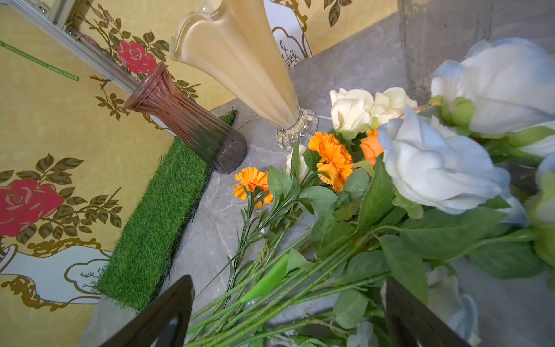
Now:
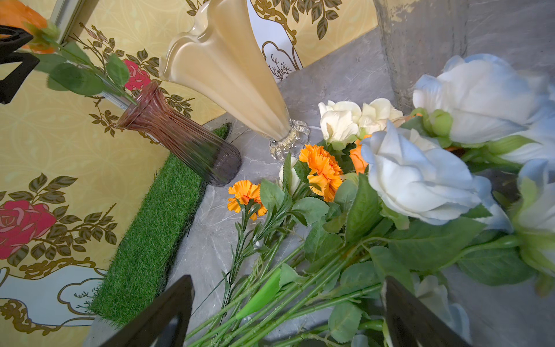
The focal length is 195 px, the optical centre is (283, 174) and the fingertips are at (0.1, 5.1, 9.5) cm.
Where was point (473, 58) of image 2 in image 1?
[502, 42]
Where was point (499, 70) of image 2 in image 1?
[530, 54]
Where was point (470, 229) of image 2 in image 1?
[489, 218]
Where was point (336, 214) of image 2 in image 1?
[345, 203]
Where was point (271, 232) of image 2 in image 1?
[277, 219]
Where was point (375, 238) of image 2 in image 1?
[386, 227]
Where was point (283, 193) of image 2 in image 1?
[291, 181]
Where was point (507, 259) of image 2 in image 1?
[520, 253]
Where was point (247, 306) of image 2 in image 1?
[252, 291]
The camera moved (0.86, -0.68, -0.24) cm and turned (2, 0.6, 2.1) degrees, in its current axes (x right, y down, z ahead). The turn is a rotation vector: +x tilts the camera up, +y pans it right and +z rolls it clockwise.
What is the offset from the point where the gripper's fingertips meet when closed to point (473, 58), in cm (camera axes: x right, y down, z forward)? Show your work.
In image 1: (502, 42)
Lens distortion: small, but non-square pixels can throw off triangulation
Depth by eye ~ 14.3 cm
Right of the camera ~ 13.9 cm
Down from the camera ~ -7.9 cm
Offset = (right, down, depth) - fingertips = (13.9, -7.9, 14.3) - (0.1, 5.1, 9.5) = (13.8, -13.0, 4.8) cm
Between the fingers? no
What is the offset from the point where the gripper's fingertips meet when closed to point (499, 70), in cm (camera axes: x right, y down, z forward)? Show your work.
In image 1: (530, 54)
Lens distortion: small, but non-square pixels can throw off triangulation
Depth by eye ~ 12.9 cm
Right of the camera ~ 14.3 cm
Down from the camera ~ -6.4 cm
Offset = (right, down, depth) - fingertips = (14.3, -6.4, 12.9) - (0.1, 5.1, 9.5) = (14.2, -11.5, 3.4) cm
Between the fingers? no
